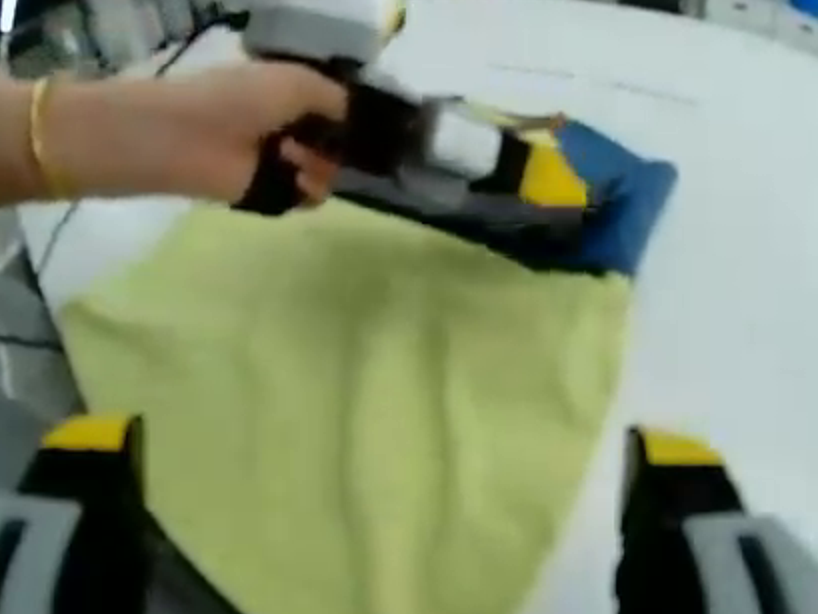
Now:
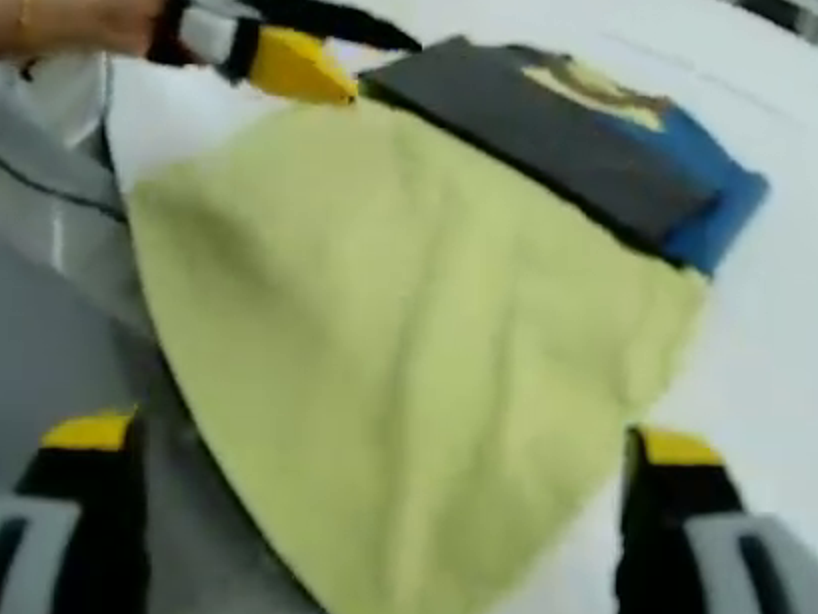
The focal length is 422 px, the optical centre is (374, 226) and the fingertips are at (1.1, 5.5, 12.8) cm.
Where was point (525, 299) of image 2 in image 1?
[450, 342]
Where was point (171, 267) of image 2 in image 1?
[109, 378]
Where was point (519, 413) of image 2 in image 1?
[469, 456]
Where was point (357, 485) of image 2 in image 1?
[329, 557]
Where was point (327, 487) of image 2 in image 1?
[301, 566]
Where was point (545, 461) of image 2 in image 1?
[507, 495]
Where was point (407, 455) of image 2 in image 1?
[370, 519]
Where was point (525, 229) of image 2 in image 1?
[435, 275]
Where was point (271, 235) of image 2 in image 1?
[198, 333]
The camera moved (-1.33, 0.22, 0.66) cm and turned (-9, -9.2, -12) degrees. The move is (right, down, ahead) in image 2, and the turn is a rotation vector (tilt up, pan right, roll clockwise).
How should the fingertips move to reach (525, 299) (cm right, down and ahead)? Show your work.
In image 1: (450, 342)
Lens distortion: too large to triangulate
Depth by eye ≈ 19.7 cm
Right of the camera ≈ 7.4 cm
Down from the camera ≈ 3.6 cm
From the fingertips = (right, down, depth) − fingertips = (7.4, 3.6, 19.7) − (1.1, 5.5, 12.8) = (6.3, -1.9, 6.9) cm
Between the fingers? no
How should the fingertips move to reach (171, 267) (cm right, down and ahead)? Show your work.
In image 1: (109, 378)
Lens distortion: too large to triangulate
Depth by eye ≈ 26.0 cm
Right of the camera ≈ -13.8 cm
Down from the camera ≈ 2.8 cm
From the fingertips = (right, down, depth) − fingertips = (-13.8, 2.8, 26.0) − (1.1, 5.5, 12.8) = (-14.9, -2.7, 13.2) cm
Between the fingers? no
